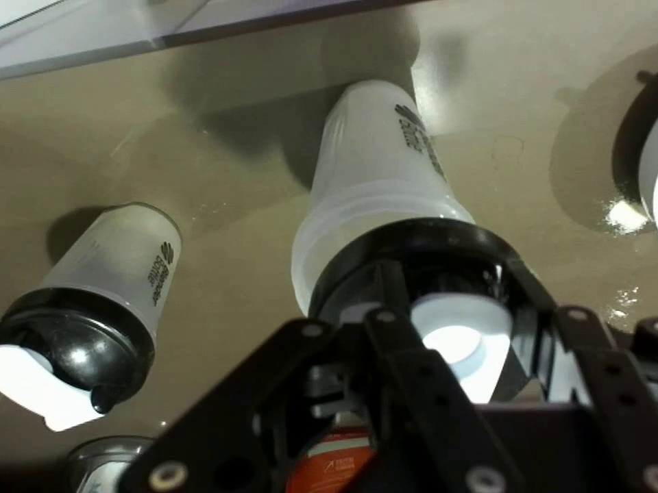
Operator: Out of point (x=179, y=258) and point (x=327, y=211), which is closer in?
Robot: point (x=327, y=211)
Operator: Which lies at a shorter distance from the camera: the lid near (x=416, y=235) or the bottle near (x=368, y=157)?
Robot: the lid
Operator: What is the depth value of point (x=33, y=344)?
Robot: ~12.1 inches
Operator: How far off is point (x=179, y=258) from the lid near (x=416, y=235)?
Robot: ~13.8 inches
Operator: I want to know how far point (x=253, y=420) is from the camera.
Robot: ~3.6 inches
